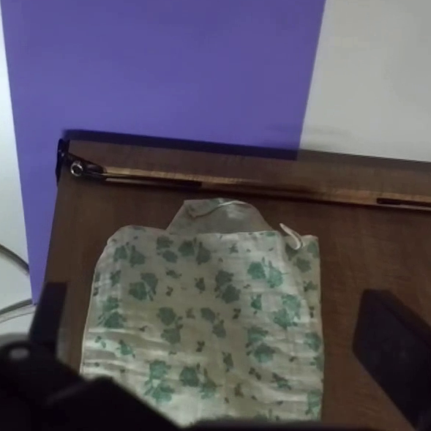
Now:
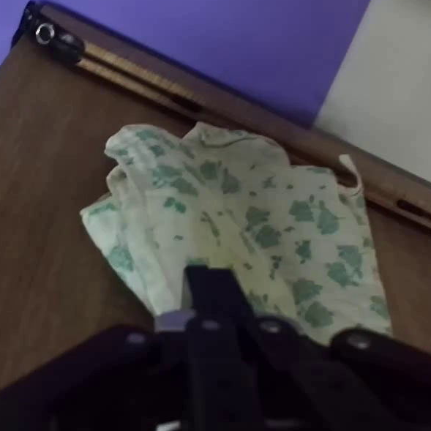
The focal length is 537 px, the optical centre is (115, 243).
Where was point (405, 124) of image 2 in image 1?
[376, 125]
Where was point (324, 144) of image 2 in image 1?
[306, 174]
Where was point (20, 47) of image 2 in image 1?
[64, 177]
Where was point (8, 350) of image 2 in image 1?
hidden
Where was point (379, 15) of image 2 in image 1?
[329, 55]
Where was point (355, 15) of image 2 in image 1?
[308, 62]
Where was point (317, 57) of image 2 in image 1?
[287, 101]
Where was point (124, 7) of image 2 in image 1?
[127, 115]
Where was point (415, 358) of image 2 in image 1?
on the gripper
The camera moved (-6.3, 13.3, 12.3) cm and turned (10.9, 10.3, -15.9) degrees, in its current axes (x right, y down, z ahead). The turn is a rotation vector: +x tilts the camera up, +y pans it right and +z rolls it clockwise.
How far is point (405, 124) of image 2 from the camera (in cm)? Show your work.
In image 1: (376, 125)
Lens distortion: small
Corrected for the turn = (376, 125) rotated by (-10.9, -10.3, 15.9) degrees = (270, 289)
Shift in y = 289 − 124 = 165 px
Pixels from centre = 289 − 243 = 46 px
Depth = (focal length × move down − pixels from centre × move ahead) / shift = (537 × 13.3 − 46 × 12.3) / 165 = (7142.1 − 565.8) / 165 = 6576.3 / 165 = 39.9 cm
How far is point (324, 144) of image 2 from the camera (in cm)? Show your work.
In image 1: (306, 174)
Lens distortion: small
Corrected for the turn = (306, 174) rotated by (-10.9, -10.3, 15.9) degrees = (201, 316)
Shift in y = 316 − 144 = 172 px
Pixels from centre = 316 − 243 = 73 px
Depth = (focal length × move down − pixels from centre × move ahead) / shift = (537 × 13.3 − 73 × 12.3) / 172 = (7142.1 − 897.9) / 172 = 6244.2 / 172 = 36.3 cm
